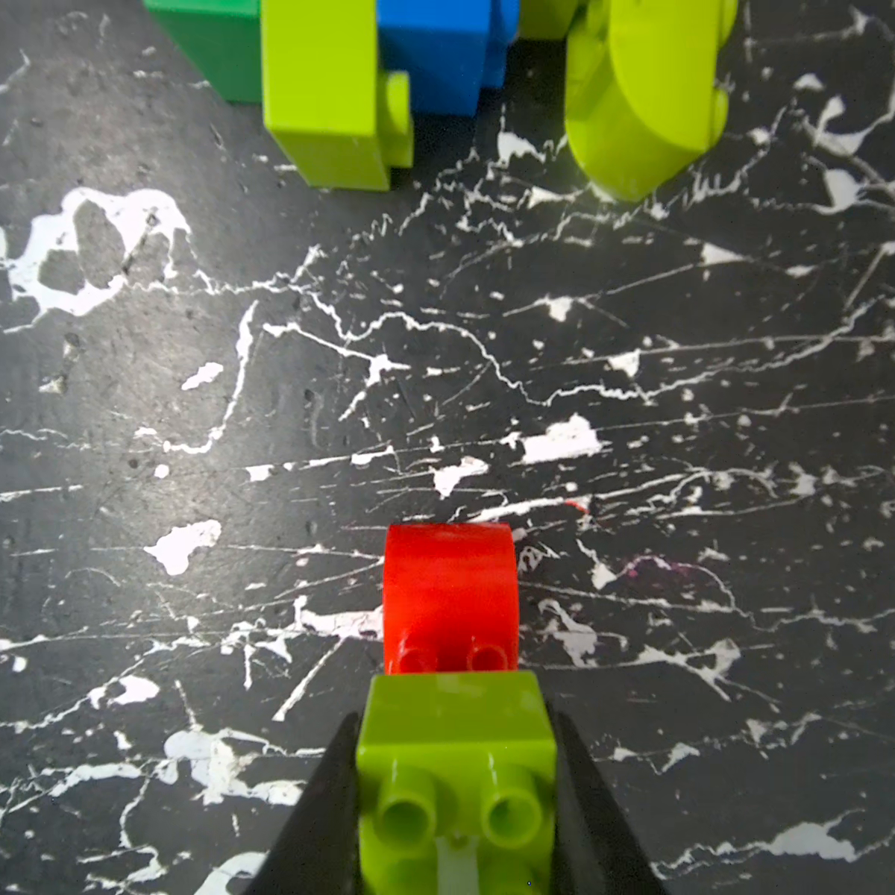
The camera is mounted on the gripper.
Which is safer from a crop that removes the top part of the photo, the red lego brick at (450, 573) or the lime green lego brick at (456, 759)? The lime green lego brick
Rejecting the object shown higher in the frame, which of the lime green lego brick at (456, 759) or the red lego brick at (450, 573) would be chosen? The lime green lego brick
